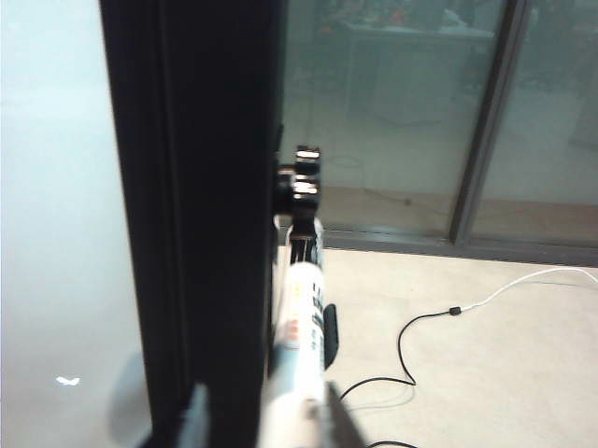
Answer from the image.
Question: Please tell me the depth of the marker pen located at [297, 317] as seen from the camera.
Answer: Roughly 12 cm

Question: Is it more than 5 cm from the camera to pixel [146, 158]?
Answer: Yes

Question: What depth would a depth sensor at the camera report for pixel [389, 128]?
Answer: Roughly 160 cm

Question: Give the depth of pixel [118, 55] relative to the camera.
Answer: Roughly 8 cm

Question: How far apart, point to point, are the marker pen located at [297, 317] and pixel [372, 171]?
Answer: Roughly 161 cm

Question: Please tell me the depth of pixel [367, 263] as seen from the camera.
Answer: Roughly 172 cm

